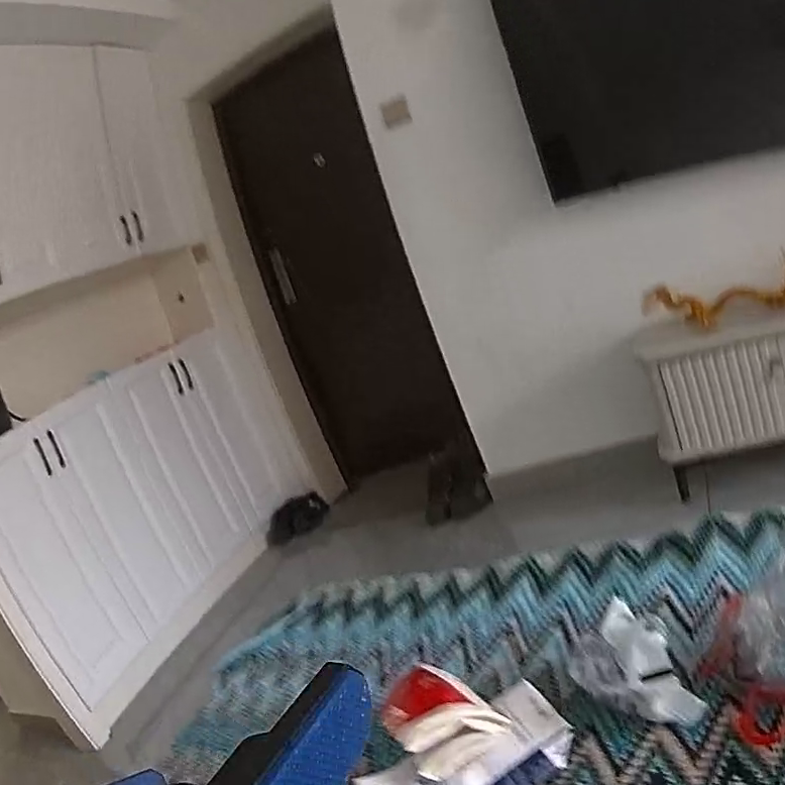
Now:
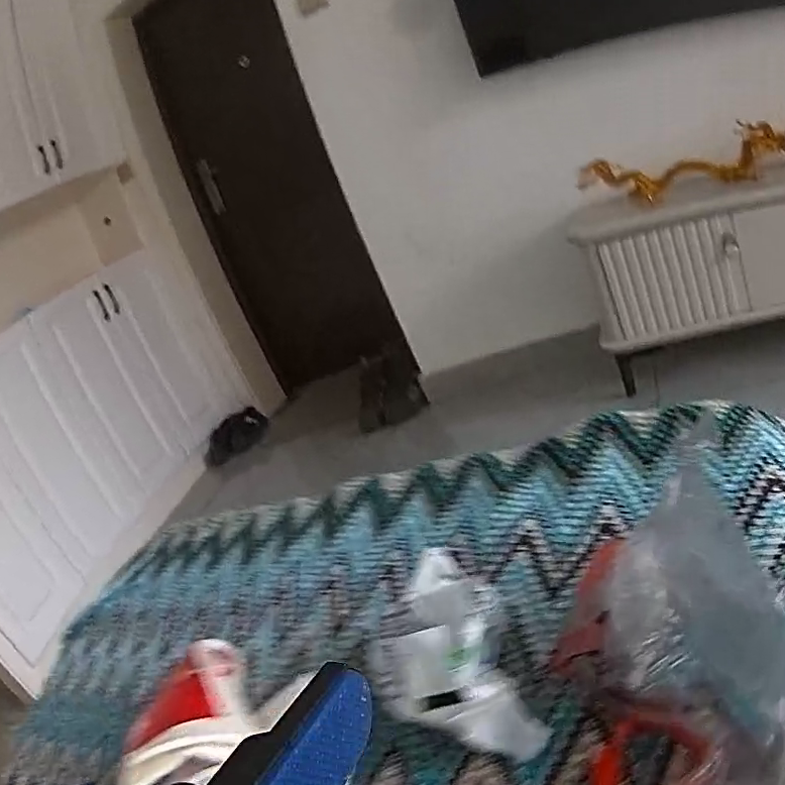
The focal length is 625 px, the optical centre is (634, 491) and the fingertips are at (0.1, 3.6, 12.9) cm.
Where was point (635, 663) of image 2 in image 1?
[759, 658]
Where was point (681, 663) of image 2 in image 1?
out of view
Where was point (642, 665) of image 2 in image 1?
[763, 659]
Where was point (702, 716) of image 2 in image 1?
out of view
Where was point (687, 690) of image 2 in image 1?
out of view
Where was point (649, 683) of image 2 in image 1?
[767, 671]
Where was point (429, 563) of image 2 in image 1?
[614, 607]
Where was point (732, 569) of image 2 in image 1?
out of view
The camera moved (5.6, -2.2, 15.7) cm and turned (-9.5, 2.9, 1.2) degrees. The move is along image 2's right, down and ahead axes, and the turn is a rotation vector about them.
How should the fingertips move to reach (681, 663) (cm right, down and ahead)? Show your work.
Match in image 1: out of view, so can't triangulate
Depth by eye ≈ 20.4 cm
Right of the camera ≈ 1.6 cm
Down from the camera ≈ 5.8 cm
Offset = (right, down, depth) - fingertips = (1.6, 5.8, 20.4) - (0.1, 3.6, 12.9) = (1.5, 2.2, 7.5) cm
Would the fingertips close on that exact spot? no
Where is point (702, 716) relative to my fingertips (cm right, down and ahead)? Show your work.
Match in image 1: out of view, so can't triangulate
Depth by eye ≈ 19.3 cm
Right of the camera ≈ 2.2 cm
Down from the camera ≈ 7.3 cm
Offset = (right, down, depth) - fingertips = (2.2, 7.3, 19.3) - (0.1, 3.6, 12.9) = (2.1, 3.7, 6.4) cm
Would the fingertips close on that exact spot? no
